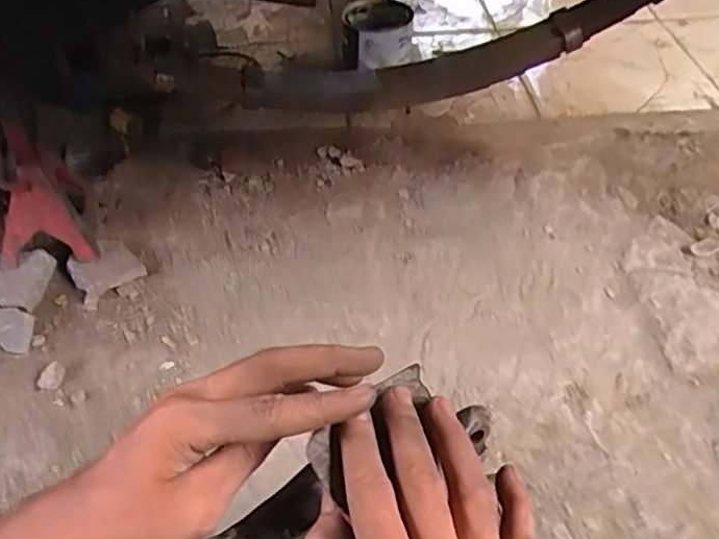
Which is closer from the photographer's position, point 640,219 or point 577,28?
point 577,28

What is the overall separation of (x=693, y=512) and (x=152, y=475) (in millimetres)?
807

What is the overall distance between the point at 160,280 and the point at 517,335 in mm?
585

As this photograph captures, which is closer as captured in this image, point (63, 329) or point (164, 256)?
point (63, 329)

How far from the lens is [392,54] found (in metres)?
1.43

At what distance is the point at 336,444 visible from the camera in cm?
27.7

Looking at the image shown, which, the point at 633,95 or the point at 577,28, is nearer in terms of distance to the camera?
the point at 577,28

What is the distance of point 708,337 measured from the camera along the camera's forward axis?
3.337ft

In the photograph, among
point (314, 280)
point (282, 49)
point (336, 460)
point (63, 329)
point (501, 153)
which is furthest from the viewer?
point (282, 49)

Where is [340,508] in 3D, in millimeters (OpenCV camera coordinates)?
(-8, 98, 266)

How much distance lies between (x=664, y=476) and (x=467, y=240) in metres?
0.49

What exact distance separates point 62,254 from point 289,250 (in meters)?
0.38

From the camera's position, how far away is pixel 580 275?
1.12 meters

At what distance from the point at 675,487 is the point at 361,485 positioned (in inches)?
30.23

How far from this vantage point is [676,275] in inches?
43.30

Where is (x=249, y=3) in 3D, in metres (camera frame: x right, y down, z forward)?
(-0.263, -0.628, 1.583)

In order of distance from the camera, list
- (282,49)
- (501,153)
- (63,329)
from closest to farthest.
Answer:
(63,329)
(501,153)
(282,49)

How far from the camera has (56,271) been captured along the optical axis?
3.494ft

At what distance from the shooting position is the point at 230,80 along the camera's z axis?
1095mm

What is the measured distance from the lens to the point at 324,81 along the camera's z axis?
1.04 m

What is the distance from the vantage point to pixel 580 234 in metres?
1.17

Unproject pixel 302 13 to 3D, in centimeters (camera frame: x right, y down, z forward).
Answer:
(-14.1, -62.5, 164.1)

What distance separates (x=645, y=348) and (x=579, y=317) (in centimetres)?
10.4
